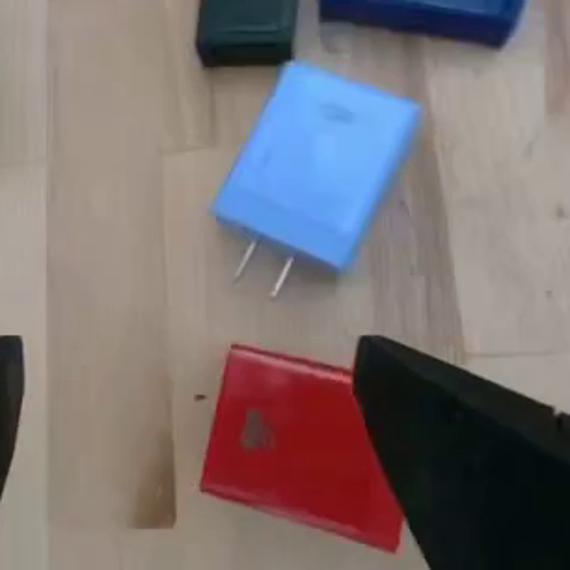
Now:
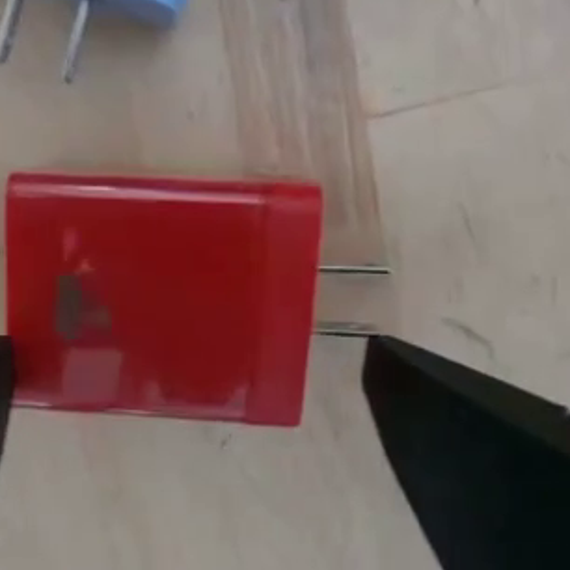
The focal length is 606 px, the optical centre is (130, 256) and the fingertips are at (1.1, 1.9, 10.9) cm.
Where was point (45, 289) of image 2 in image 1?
[239, 416]
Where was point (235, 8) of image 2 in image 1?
[382, 276]
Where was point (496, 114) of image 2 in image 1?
[567, 369]
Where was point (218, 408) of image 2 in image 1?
[338, 524]
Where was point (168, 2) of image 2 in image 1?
[339, 266]
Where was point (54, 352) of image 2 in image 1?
[235, 457]
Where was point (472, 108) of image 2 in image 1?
[547, 363]
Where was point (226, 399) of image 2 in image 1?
[344, 519]
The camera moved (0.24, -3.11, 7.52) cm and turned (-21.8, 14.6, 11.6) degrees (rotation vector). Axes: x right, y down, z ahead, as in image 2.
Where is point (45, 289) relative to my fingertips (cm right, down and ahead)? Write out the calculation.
In image 1: (239, 416)
Lens distortion: small
Corrected for the turn = (239, 416) rotated by (21.8, -14.6, -11.6) degrees = (87, 172)
Disparity in y = 172 - 289 = -117 px
Pixels from centre = 172 - 256 = -84 px
Depth = (focal length * move down - pixels from centre * move ahead) / disparity = (606 * (-3.11) - (-84) * 7.52) / (-117) = (-1884.66 - (-631.68)) / (-117) = -1252.98 / (-117) = 10.7 cm
Right of the camera = (x - centre x) * depth / focal length = (45 - 130) * 10.7 / 606 = -1.5 cm
Down from the camera = (y - centre y) * depth / focal length = (289 - 256) * 10.7 / 606 = 0.6 cm
From the fingertips = (right, down, depth) - fingertips = (-1.5, 0.6, 10.7) - (1.1, 1.9, 10.9) = (-2.6, -1.3, -0.2) cm
Between the fingers? maybe
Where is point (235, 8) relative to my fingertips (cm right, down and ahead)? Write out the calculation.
In image 1: (382, 276)
Lens distortion: small
Corrected for the turn = (382, 276) rotated by (21.8, -14.6, -11.6) degrees = (201, 7)
Disparity in x = 201 - 235 = -34 px
Pixels from centre = 201 - 130 = 71 px
Depth = (focal length * move right - pixels from centre * move ahead) / disparity = (606 * 0.24 - 71 * 7.52) / (-34) = (145.44 - 533.92) / (-34) = -388.48 / (-34) = 11.4 cm
Right of the camera = (x - centre x) * depth / focal length = (235 - 130) * 11.4 / 606 = 2.0 cm
Down from the camera = (y - centre y) * depth / focal length = (8 - 256) * 11.4 / 606 = -4.7 cm
From the fingertips = (right, down, depth) - fingertips = (2.0, -4.7, 11.4) - (1.1, 1.9, 10.9) = (0.9, -6.6, 0.5) cm
Between the fingers? no
